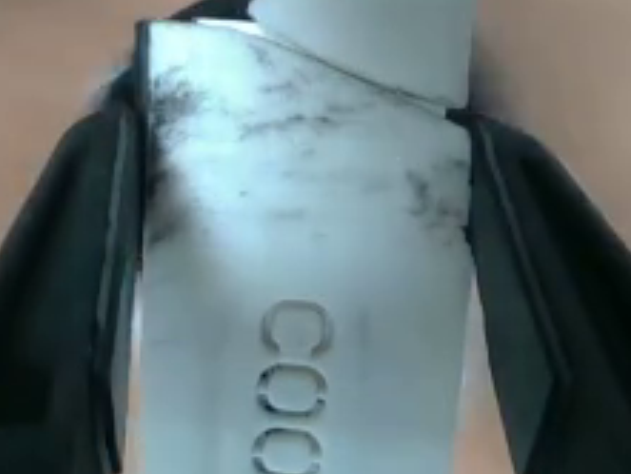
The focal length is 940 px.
Taking depth into account, the spot at pixel (549, 18) and the spot at pixel (207, 369) are 51.2 cm apart.
From where the picture was taken, the spot at pixel (298, 12) is about 14.6 cm away.
Judging by eye, the spot at pixel (346, 69) is 15.0 cm from the camera.
Straight-line distance, the spot at pixel (298, 12) to the spot at pixel (9, 35): 56.8 cm.
Relative to the camera, the spot at pixel (441, 238) sits at a depth of 15.6 cm.
The depth at the spot at pixel (549, 18) is 61.1 cm.
From the camera's viewpoint, the farther of the spot at pixel (395, 461) and the spot at pixel (9, 35) is the spot at pixel (9, 35).
